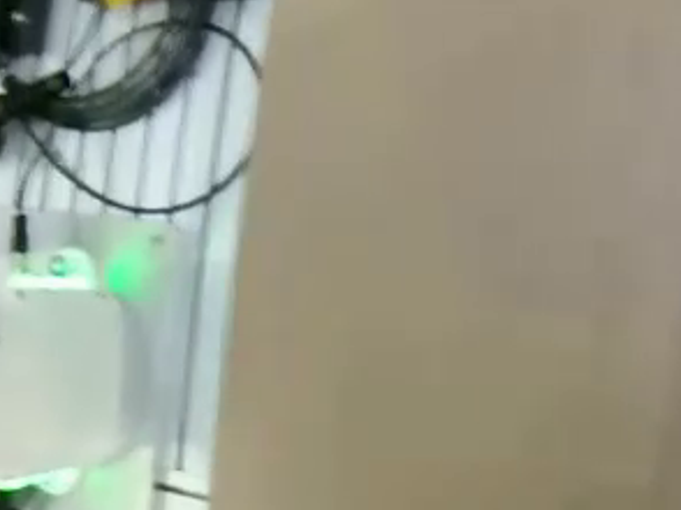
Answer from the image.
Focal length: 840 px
Is it the case that the spot at pixel (49, 207) lies farther from the camera than the spot at pixel (54, 469)? Return a boolean.
true
camera to the spot at pixel (489, 420) longer than camera to the spot at pixel (216, 188)? Return a boolean.
false
Depth to the spot at pixel (167, 112), please. Answer in a sentence.
Its depth is about 61.6 cm.
Please determine how far apart the spot at pixel (489, 420) and the spot at pixel (49, 207) are. Tell me briefly.
About 40.9 cm apart.
